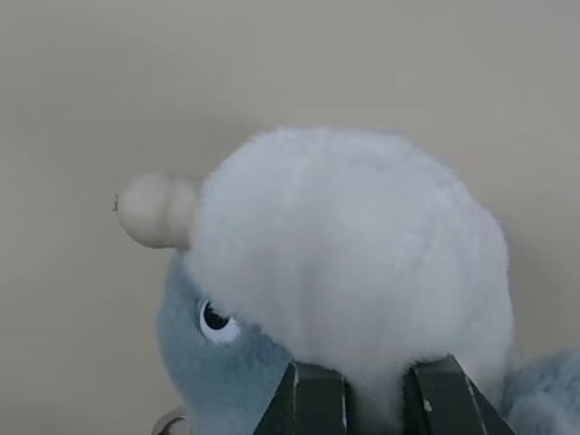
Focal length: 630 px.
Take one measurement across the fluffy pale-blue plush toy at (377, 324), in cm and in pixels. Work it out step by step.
Real size ≈ 5.9 cm
Edge pixels: (177, 387), (508, 284)
Apparent size = sqrt((508 - 177)^2 + (387 - 284)^2) = 347 px
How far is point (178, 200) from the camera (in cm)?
9.9
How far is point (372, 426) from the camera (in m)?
0.084
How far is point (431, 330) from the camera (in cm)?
8.2
